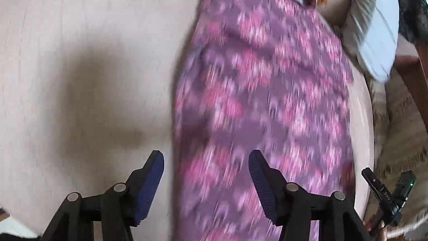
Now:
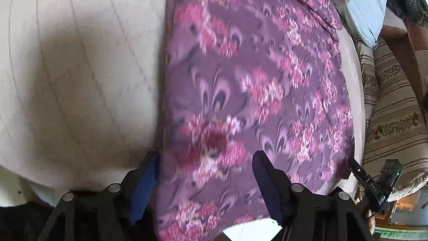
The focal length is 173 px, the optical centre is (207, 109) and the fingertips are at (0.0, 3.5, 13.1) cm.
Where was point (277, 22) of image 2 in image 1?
[282, 118]
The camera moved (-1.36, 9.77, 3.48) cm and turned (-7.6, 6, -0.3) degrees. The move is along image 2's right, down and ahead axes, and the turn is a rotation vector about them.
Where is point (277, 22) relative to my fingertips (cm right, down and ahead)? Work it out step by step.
In image 1: (282, 118)
Lens distortion: too large to triangulate
Depth ≈ 19.2 cm
Right of the camera ≈ 9.1 cm
Down from the camera ≈ -11.3 cm
From the fingertips = (right, down, depth) - fingertips = (9.1, -11.3, 19.2) - (0.0, 3.5, 13.1) = (9.1, -14.8, 6.1) cm
Between the fingers? no
